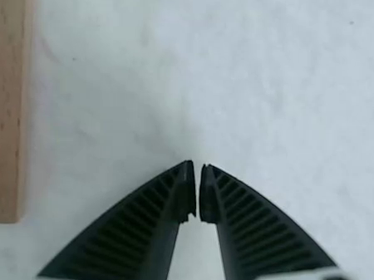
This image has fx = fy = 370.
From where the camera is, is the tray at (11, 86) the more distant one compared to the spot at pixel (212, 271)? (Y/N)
N
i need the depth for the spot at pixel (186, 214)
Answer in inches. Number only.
4.7
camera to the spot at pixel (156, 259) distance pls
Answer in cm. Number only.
9.5
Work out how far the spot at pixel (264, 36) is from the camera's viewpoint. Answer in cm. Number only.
12.0
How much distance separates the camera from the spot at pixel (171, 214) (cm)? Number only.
10.7
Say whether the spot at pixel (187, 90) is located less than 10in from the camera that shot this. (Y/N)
Y
